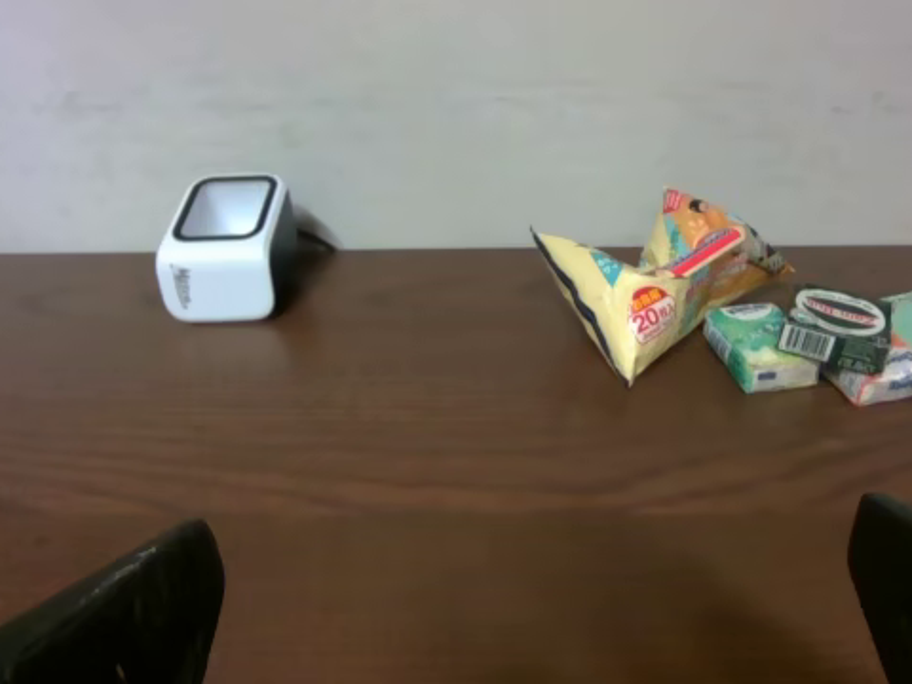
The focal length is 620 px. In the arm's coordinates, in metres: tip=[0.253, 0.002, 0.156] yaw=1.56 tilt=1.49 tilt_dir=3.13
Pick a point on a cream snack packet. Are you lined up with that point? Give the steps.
Cream snack packet: pixel (643, 304)
Going straight down, the gripper lands: below the picture
Offset right in the picture ≈ 0.079 m
Offset up in the picture ≈ 0.307 m
Picture right, in the arm's axes = (cos(yaw), sin(yaw)) = (cos(1.56), sin(1.56)) = (0.011, 1.000)
Picture up, in the arm's axes = (-sin(yaw), cos(yaw)) = (-1.000, 0.011)
Move = offset right · picture right + offset up · picture up = 0.079 · (0.011, 1.000) + 0.307 · (-1.000, 0.011) = (-0.306, 0.082) m
Target = tip + move = (0.253, 0.002) + (-0.306, 0.082) = (-0.053, 0.084) m
Length of the move = √((-0.306)² + 0.082²) = 0.317 m
Lined up (within 0.02 m)? 0.317 ≥ 0.02, so no
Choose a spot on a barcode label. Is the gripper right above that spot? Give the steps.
Barcode label: pixel (806, 342)
Going straight down, the gripper lands: below the picture
Offset right in the picture ≈ 0.179 m
Offset up in the picture ≈ 0.278 m
Picture right, in the arm's axes = (cos(yaw), sin(yaw)) = (cos(1.56), sin(1.56)) = (0.011, 1.000)
Picture up, in the arm's axes = (-sin(yaw), cos(yaw)) = (-1.000, 0.011)
Move = offset right · picture right + offset up · picture up = 0.179 · (0.011, 1.000) + 0.278 · (-1.000, 0.011) = (-0.276, 0.182) m
Target = tip + move = (0.253, 0.002) + (-0.276, 0.182) = (-0.023, 0.184) m
Length of the move = √((-0.276)² + 0.182²) = 0.331 m
Lined up (within 0.02 m)? 0.331 ≥ 0.02, so no
